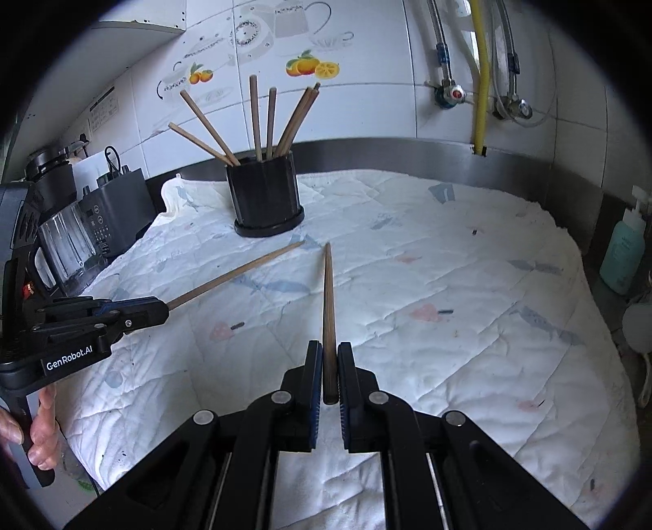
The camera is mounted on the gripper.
Of the quilted white cloth located at [448, 285] and the spot at [393, 142], which has the smaller depth? -> Closer: the quilted white cloth located at [448, 285]
Of the black ribbed holder located at [266, 195] and the spot at [422, 417], which has the smaller depth? -> Closer: the spot at [422, 417]
Of the spot at [360, 175] and the spot at [222, 385], which has the smaller depth? -> Closer: the spot at [222, 385]
Of the spot at [264, 125] and the spot at [241, 283], which has the smaller depth? -> Closer: the spot at [241, 283]
Can you tell how far the spot at [455, 219] is from the camera? A rough figure will do. -> The depth is 33 centimetres.
